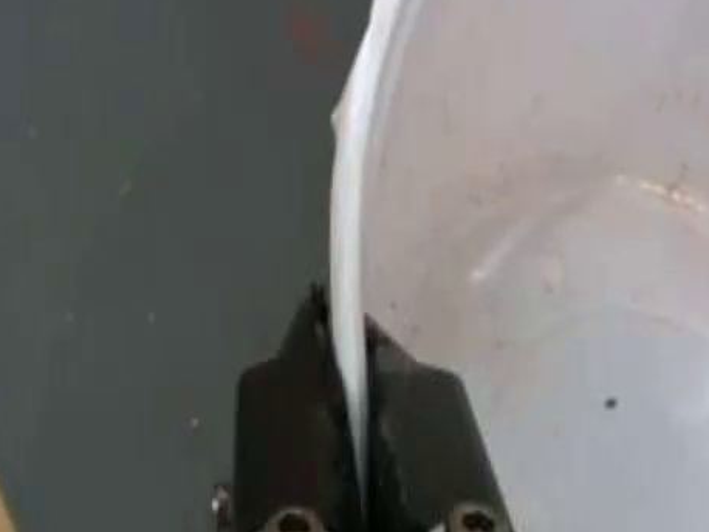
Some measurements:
Say whether the large white bowl at x=702, y=259 is located less than 5 inches from the camera that shot this.
=> no
Say how far the spot at x=445, y=274 is from the large white bowl at x=702, y=259.
=> That's roughly 2.9 inches.
What's the camera's distance to the spot at x=654, y=518?
=> The spot at x=654, y=518 sits about 7.7 inches away.
